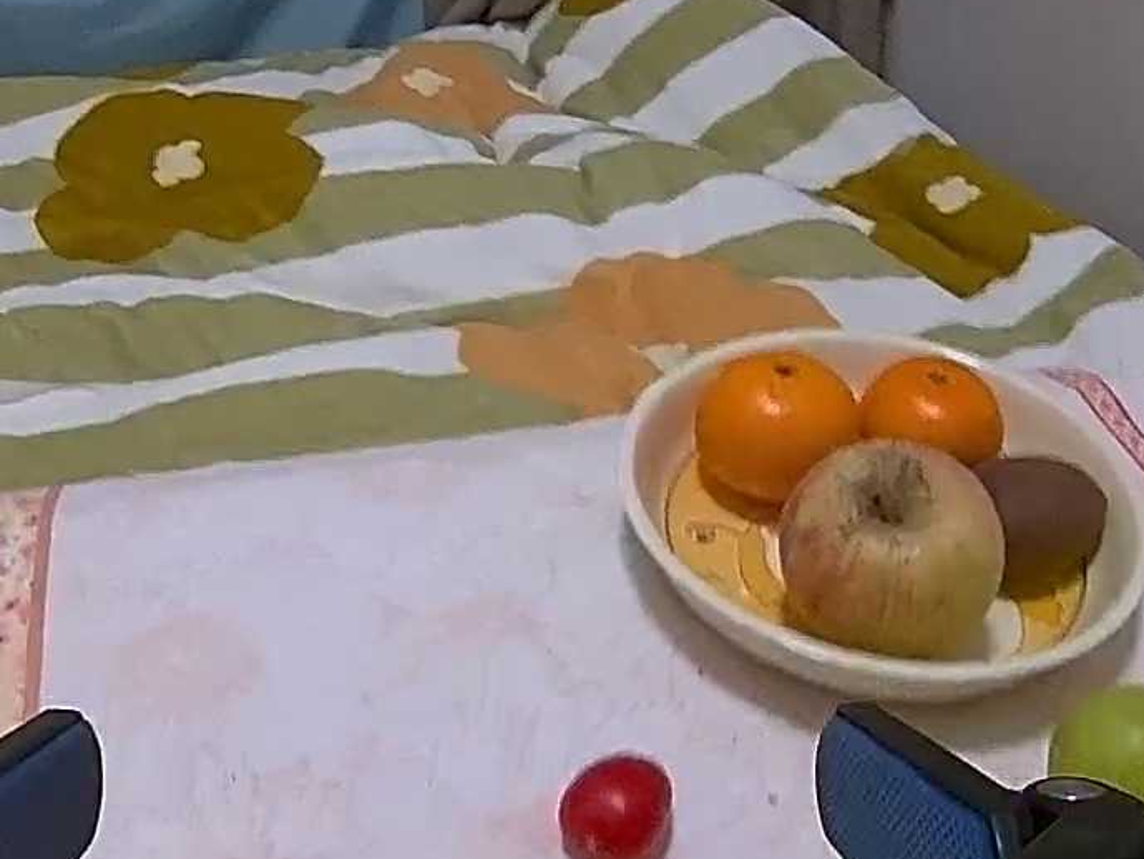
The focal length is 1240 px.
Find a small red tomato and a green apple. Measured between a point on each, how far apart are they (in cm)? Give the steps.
Small red tomato: pixel (621, 800), depth ~ 32.9 cm
Green apple: pixel (1128, 740), depth ~ 30.8 cm
Gap in the image plane ~ 14.5 cm
Depth gap = 32.9 - 30.8 = 2.1 cm
Distance = sqrt(gap in the image plane**2 + depth gap**2) = sqrt(14.5**2 + 2.1**2) = 14.7 cm
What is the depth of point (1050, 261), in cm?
91.4
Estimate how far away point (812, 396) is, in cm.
43.6
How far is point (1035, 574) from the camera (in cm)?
40.3
